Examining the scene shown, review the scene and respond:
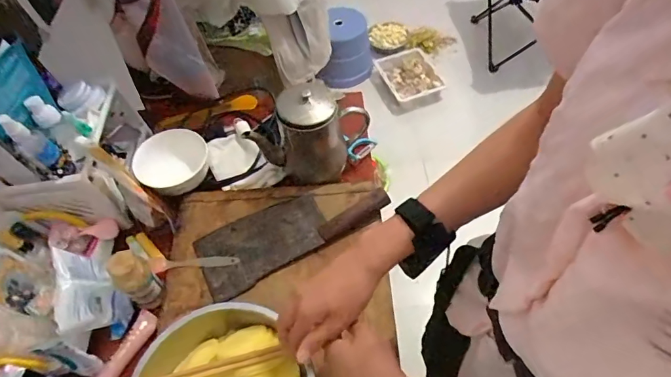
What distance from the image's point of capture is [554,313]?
23.5 centimetres

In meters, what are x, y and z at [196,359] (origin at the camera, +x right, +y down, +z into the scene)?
(-0.174, 0.214, 0.537)

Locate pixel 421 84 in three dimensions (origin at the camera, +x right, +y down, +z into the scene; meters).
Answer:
(0.401, -0.490, 2.009)

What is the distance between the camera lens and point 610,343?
203mm

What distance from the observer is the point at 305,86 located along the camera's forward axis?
66.8 centimetres

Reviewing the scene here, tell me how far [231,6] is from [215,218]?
628 mm

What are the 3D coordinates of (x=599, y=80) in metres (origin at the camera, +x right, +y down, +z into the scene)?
(0.138, -0.057, 0.224)

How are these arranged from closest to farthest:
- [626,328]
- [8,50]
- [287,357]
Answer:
[626,328] → [287,357] → [8,50]

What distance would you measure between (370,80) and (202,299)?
4.878ft

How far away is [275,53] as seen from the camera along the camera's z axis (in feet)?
4.343

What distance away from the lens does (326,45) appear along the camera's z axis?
1.524m

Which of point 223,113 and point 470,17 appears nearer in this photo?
point 223,113

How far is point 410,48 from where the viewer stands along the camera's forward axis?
212.8cm

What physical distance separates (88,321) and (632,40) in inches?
25.26

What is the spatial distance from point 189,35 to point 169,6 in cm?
8.8

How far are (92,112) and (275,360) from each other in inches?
19.97

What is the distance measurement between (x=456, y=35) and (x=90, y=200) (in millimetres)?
2034

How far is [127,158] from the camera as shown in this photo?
2.685ft

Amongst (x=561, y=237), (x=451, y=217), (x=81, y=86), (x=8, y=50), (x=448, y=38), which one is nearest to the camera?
(x=561, y=237)

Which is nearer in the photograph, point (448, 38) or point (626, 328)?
point (626, 328)

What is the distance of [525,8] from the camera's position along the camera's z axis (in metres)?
1.739

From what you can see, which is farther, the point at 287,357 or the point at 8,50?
the point at 8,50

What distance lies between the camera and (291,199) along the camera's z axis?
72.1cm
